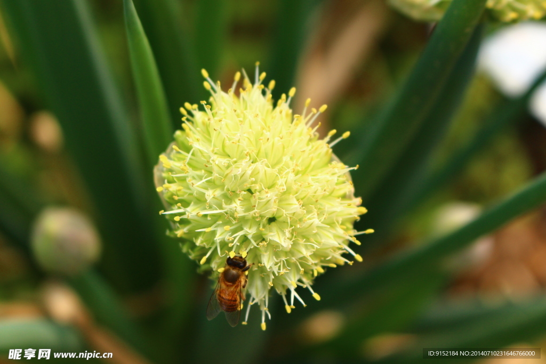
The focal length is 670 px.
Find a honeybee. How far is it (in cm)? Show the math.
Position in the image: (229, 291)
Edges: (227, 322), (239, 256)
Apparent span = √((239 − 227)² + (322 − 256)²) = 67 px
Actual span ≈ 1.2 cm
Depth = focal length × actual span / apparent span = 670 × 1.2 / 67 = 12.0 cm
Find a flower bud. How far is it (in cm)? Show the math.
Position in the image: (64, 241)
Edges: (37, 218), (91, 264)
Apparent span = √((91 − 37)² + (264 − 218)²) = 71 px
Actual span ≈ 1.7 cm
Depth = focal length × actual span / apparent span = 670 × 1.7 / 71 = 16.0 cm
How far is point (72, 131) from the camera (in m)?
0.17
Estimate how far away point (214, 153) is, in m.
0.12
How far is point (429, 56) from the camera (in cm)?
13.1
